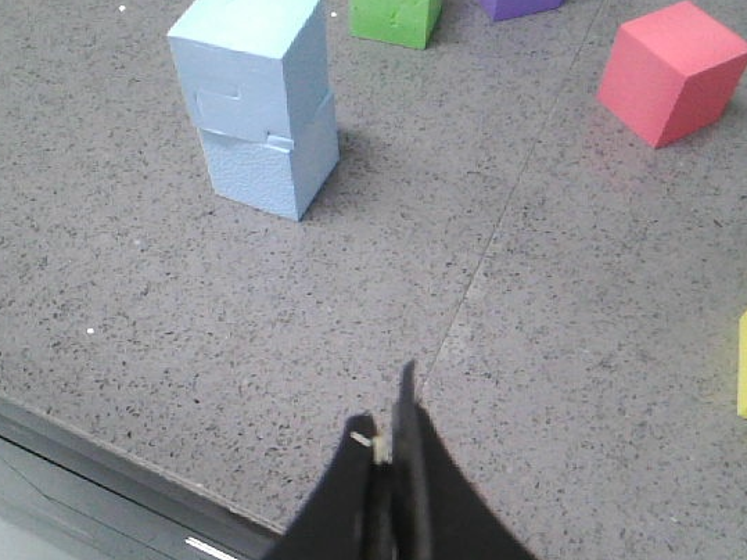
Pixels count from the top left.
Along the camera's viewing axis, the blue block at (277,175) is 39.4 cm out.
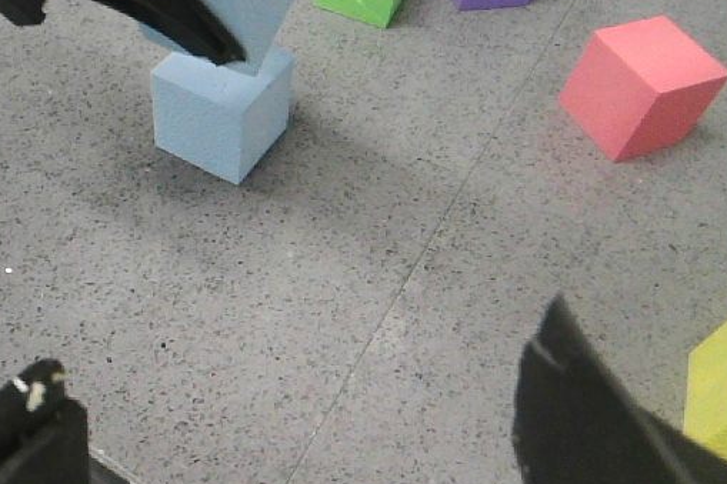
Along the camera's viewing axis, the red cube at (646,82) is 42.1 cm out.
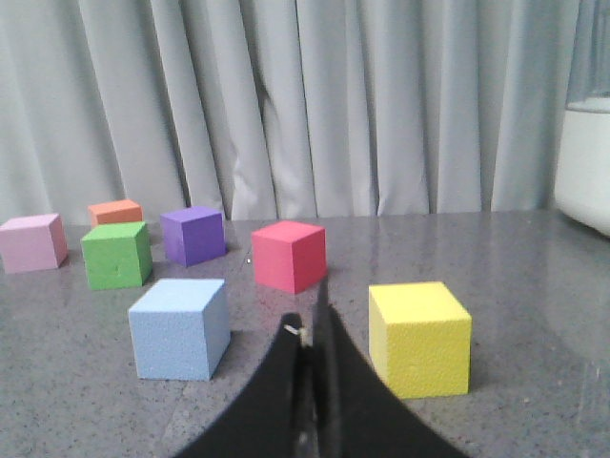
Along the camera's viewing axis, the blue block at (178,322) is 35.8 cm out.
